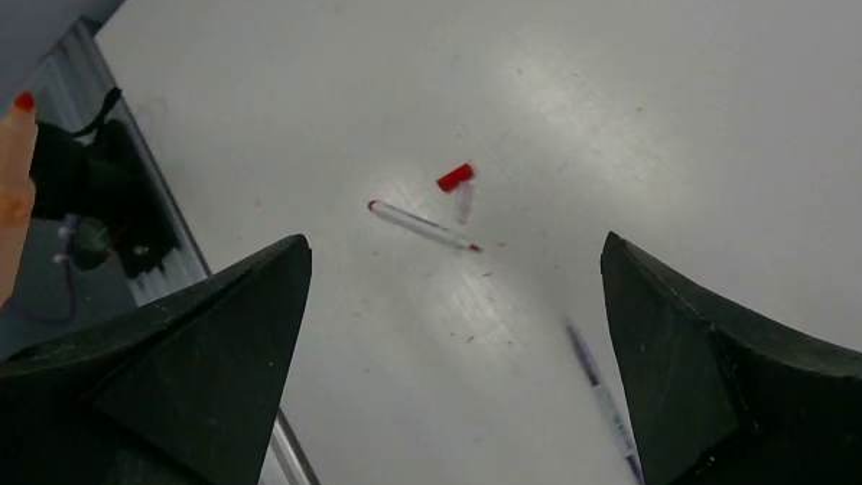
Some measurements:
Q: Looking at the image, how far left or right of the fingertips is the white pen near (386, 211) (cm)? Use a full sentence.
A: The lateral offset of the white pen near (386, 211) from the gripper fingertips is 7.3 centimetres to the left.
Q: What advance is still needed to bring the fingertips level with the white pen near (386, 211) (cm)? Use a full sentence.
A: Projected onto the approach axis, the distance from the fingertips to the white pen near (386, 211) comes to 21.7 centimetres.
